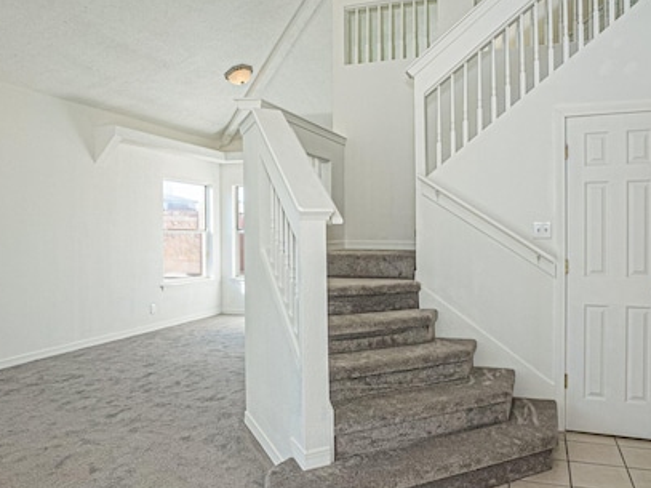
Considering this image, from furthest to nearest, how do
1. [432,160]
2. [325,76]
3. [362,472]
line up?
1. [325,76]
2. [432,160]
3. [362,472]

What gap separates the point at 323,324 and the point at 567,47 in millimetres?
2423

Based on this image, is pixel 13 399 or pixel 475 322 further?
pixel 13 399

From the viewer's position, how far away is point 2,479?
2.73 m

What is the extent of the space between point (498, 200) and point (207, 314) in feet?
18.6

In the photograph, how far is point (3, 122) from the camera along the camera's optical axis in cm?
497

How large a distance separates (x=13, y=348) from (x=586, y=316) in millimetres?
5111

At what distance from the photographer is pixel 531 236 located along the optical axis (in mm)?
3056

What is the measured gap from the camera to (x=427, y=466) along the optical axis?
7.28ft

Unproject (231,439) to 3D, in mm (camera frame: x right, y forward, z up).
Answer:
(-561, 3088, -1197)

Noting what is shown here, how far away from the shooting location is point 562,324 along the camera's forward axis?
2.99 m

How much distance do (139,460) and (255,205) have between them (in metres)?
1.56

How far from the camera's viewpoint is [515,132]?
3.09m

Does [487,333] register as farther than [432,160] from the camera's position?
No

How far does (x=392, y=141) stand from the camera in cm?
461

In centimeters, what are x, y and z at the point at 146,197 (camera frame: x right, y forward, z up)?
(-229, 664, 61)

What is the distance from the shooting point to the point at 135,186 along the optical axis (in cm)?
645

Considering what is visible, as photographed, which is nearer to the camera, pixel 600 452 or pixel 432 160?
pixel 600 452

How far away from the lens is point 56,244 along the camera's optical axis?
5.44m

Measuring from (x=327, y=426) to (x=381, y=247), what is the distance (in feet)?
8.30

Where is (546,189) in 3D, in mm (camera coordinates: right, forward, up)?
(1459, 3019, 358)

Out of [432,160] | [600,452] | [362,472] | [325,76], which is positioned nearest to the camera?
[362,472]

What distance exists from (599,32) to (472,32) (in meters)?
0.82
